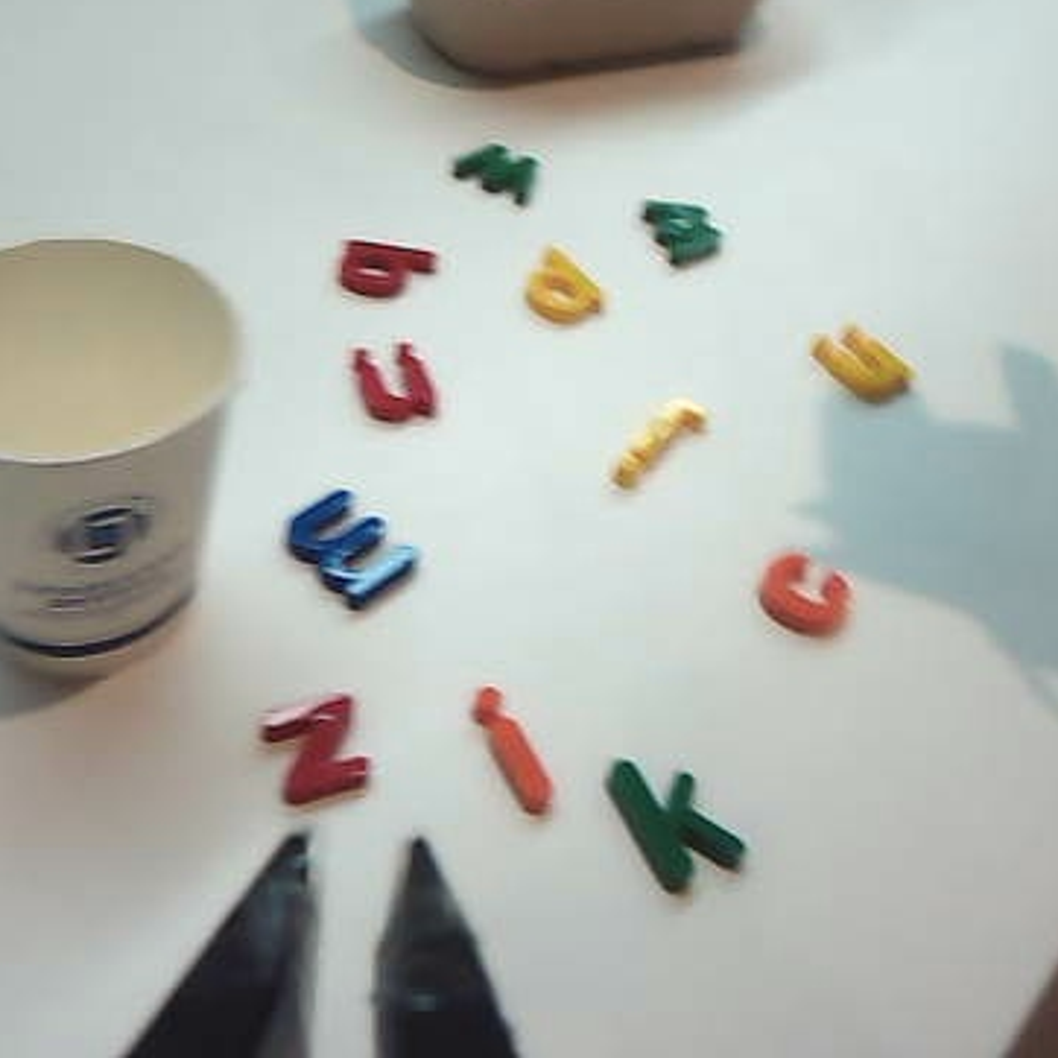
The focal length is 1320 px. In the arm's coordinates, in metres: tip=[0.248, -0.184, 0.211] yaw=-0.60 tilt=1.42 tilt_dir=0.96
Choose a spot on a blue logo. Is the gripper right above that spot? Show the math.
Blue logo: at (103, 530)
Spot straight below the gripper: below the picture
Offset right in the picture ~ -0.067 m
Offset up in the picture ~ 0.143 m
Picture right, in the arm's axes = (cos(yaw), sin(yaw)) = (cos(-0.60), sin(-0.60)) = (0.825, -0.565)
Picture up, in the arm's axes = (-sin(yaw), cos(yaw)) = (0.565, 0.825)
Move = offset right * picture right + offset up * picture up = -0.067 * (0.825, -0.565) + 0.143 * (0.565, 0.825) = (0.026, 0.156) m
Target = tip + move = (0.248, -0.184) + (0.026, 0.156) = (0.274, -0.028) m
Distance to move = sqrt(0.026**2 + 0.156**2) = 0.158 m
Lined up (within 0.02 m)? 0.158 >= 0.02, so no
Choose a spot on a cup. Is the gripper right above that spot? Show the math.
Cup: at (59, 369)
Spot straight below the gripper: below the picture
Offset right in the picture ~ -0.091 m
Offset up in the picture ~ 0.200 m
Picture right, in the arm's axes = (cos(yaw), sin(yaw)) = (cos(-0.60), sin(-0.60)) = (0.825, -0.565)
Picture up, in the arm's axes = (-sin(yaw), cos(yaw)) = (0.565, 0.825)
Move = offset right * picture right + offset up * picture up = -0.091 * (0.825, -0.565) + 0.200 * (0.565, 0.825) = (0.038, 0.216) m
Target = tip + move = (0.248, -0.184) + (0.038, 0.216) = (0.286, 0.032) m
Distance to move = sqrt(0.038**2 + 0.216**2) = 0.219 m
Lined up (within 0.02 m)? 0.219 >= 0.02, so no
